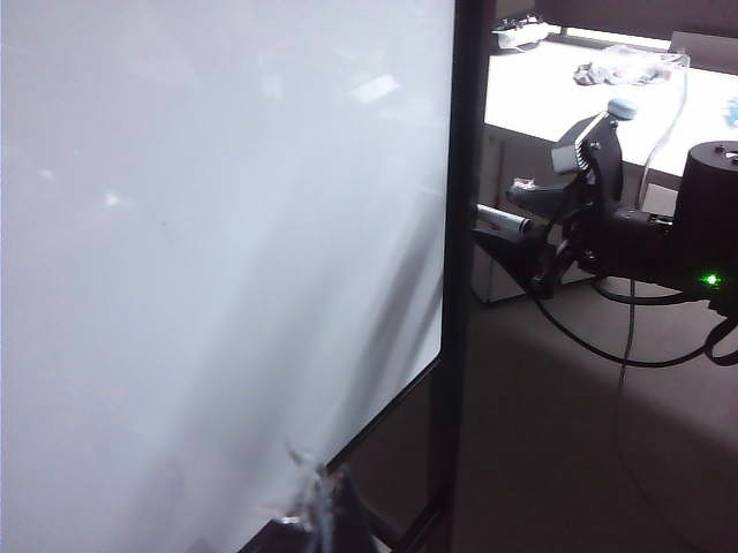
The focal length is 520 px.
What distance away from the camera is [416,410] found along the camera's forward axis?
1433mm

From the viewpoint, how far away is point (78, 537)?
30.8cm

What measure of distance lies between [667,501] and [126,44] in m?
1.34

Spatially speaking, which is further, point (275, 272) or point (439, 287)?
point (439, 287)

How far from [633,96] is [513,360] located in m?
0.77

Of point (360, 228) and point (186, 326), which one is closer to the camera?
point (186, 326)

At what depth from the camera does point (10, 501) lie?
26.8 cm

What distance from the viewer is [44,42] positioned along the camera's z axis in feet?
0.69

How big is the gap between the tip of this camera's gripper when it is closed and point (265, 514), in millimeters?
404

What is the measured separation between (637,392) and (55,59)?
1.52m

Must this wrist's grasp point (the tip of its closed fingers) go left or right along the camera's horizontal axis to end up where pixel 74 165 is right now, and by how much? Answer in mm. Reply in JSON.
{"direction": "left", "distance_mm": 127}

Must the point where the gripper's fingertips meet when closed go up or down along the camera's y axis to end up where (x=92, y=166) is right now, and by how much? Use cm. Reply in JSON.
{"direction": "up", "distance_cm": 8.9}

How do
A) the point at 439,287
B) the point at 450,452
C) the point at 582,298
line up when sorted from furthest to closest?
the point at 582,298 > the point at 450,452 > the point at 439,287

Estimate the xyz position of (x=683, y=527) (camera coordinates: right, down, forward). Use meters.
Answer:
(0.649, 0.533, 1.118)

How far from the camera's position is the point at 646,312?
1686 mm

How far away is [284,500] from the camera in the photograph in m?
0.47

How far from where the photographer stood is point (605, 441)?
1301 millimetres

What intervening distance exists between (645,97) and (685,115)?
0.392 ft

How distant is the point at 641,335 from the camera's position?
1.60 m

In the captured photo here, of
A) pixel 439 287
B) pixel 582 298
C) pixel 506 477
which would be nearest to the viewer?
pixel 439 287

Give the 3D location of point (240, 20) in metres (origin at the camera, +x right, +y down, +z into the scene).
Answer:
(-0.072, -0.134, 0.273)

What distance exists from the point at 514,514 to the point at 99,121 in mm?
1180

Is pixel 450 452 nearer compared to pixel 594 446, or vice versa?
pixel 450 452

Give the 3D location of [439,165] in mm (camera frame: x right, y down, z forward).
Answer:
(55, -102, 474)

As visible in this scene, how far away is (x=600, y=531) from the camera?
3.685 feet

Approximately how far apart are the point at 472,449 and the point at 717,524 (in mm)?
537

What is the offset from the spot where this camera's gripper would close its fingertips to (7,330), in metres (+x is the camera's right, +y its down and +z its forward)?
(-0.159, -0.014, 0.143)
